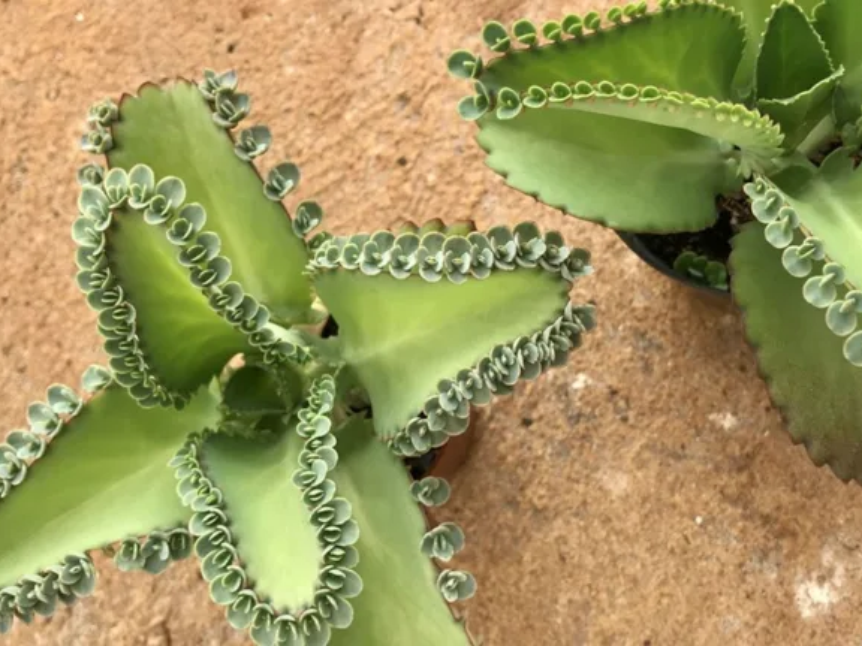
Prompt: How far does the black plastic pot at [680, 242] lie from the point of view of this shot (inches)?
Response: Roughly 31.8in from the viewpoint.

